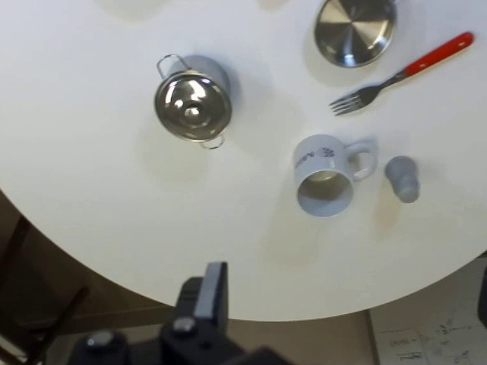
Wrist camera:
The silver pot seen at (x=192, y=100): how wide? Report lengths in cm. I'd put it at 9.1 cm.
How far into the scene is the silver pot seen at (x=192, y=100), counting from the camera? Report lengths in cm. It's roughly 55.4 cm from the lens.
